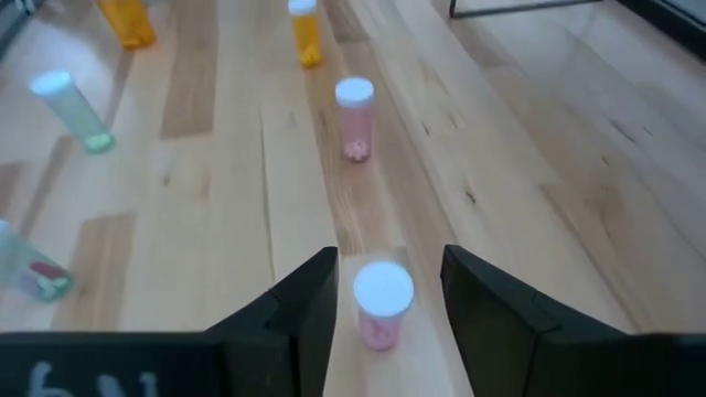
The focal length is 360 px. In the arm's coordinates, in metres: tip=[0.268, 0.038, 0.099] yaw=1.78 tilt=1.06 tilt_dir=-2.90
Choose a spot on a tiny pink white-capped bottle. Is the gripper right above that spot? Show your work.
Tiny pink white-capped bottle: at (381, 303)
Where the gripper would land: (390, 365)
Offset right in the picture ≈ -0.003 m
Offset up in the picture ≈ 0.010 m
Picture right, in the arm's axes = (cos(yaw), sin(yaw)) = (cos(1.78), sin(1.78)) = (-0.208, 0.978)
Picture up, in the arm's axes = (-sin(yaw), cos(yaw)) = (-0.978, -0.208)
Move = offset right × picture right + offset up × picture up = -0.003 × (-0.208, 0.978) + 0.010 × (-0.978, -0.208) = (-0.009, -0.005) m
New position = tip + move = (0.268, 0.038) + (-0.009, -0.005) = (0.259, 0.033) m
Length of the move = √((-0.009)² + (-0.005)²) = 0.010 m
Lined up (within 0.02 m)? 0.010 < 0.02, so yes
